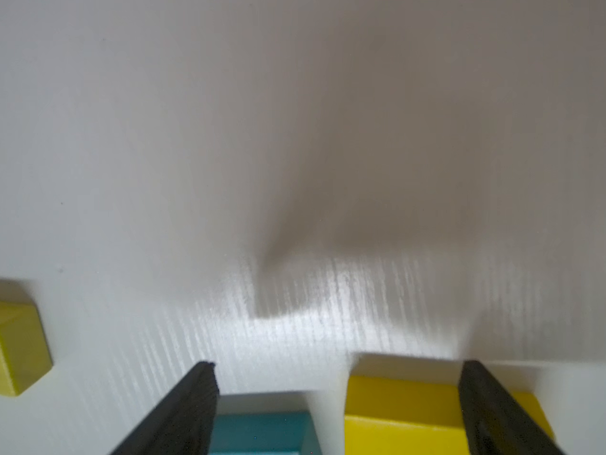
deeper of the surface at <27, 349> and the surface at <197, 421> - The surface at <27, 349>.
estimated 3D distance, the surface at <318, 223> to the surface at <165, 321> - 6.8 cm.
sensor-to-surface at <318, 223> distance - 10.0 cm.
